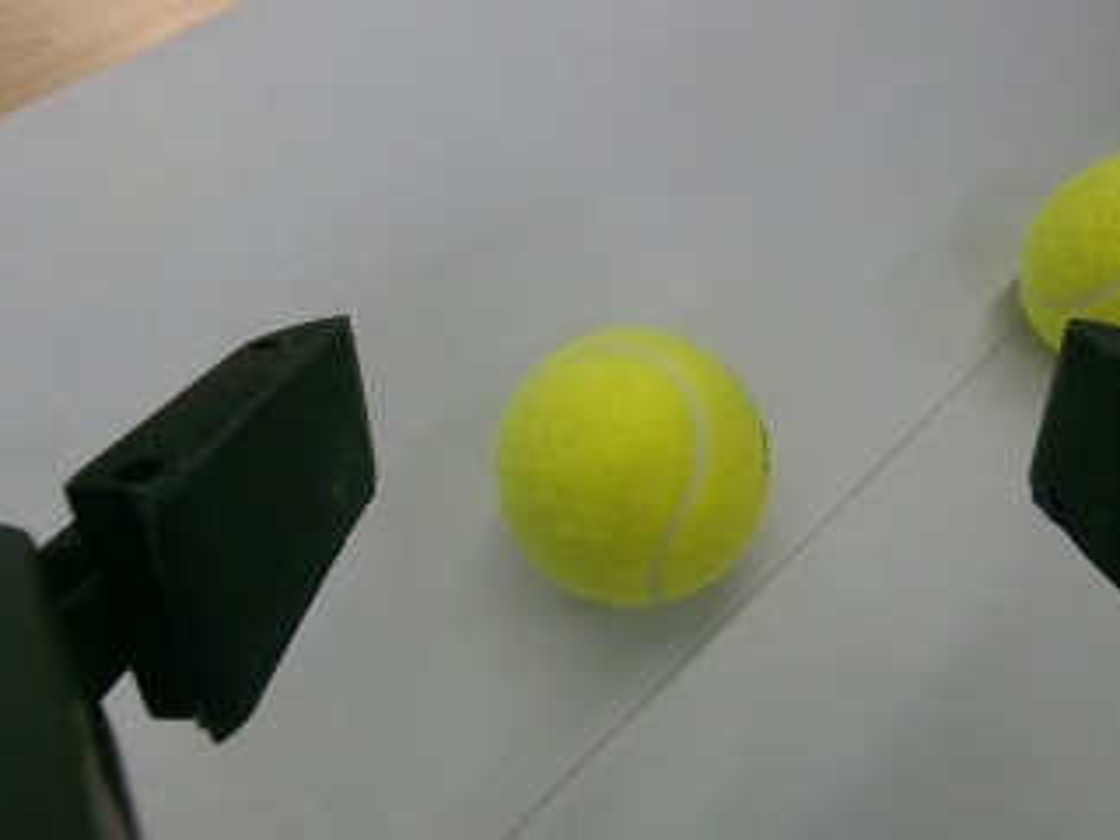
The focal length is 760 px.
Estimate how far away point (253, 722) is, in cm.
18.5
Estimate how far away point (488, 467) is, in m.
0.22
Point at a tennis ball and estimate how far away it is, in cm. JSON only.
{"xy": [631, 446], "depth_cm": 15.7}
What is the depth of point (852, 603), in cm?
20.8
